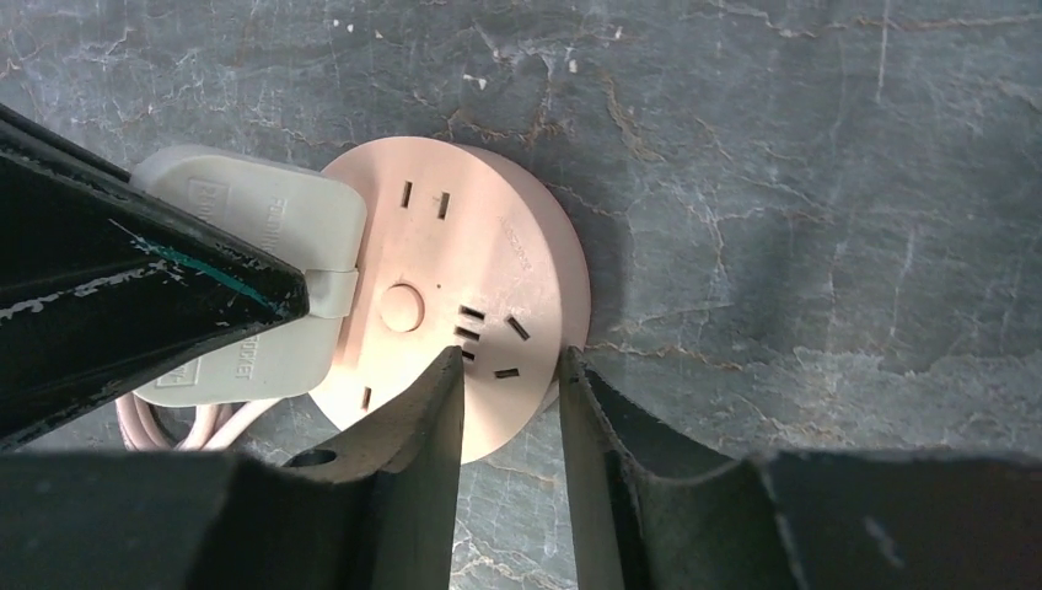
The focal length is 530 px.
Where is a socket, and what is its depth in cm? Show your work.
Pixel: (472, 263)
Edges: (356, 294), (590, 308)
Size in pixels = √((590 − 356)² + (308 − 294)²) = 234 px
Actual size ≈ 7.1 cm
Depth = focal length × actual size / size in pixels = 530 × 7.1 / 234 = 16.1 cm
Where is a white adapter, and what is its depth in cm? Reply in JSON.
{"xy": [294, 212], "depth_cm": 13.6}
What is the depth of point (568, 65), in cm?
16.3
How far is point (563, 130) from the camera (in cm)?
16.5
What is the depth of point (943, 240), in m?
0.129
